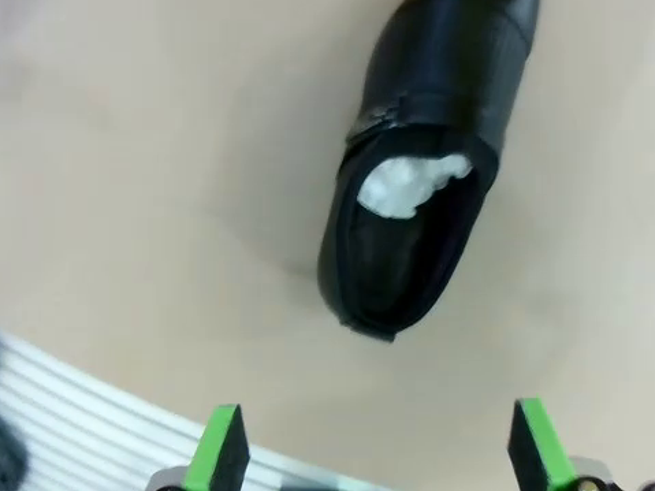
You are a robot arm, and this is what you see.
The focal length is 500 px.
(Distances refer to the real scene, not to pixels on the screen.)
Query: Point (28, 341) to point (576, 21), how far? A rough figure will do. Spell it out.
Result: Fifty centimetres
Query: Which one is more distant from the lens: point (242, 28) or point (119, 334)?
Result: Point (119, 334)
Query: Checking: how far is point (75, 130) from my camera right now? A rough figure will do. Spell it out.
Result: Thirty-three centimetres
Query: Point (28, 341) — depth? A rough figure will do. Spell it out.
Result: Thirty-seven centimetres
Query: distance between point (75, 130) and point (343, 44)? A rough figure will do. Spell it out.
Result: Twenty centimetres
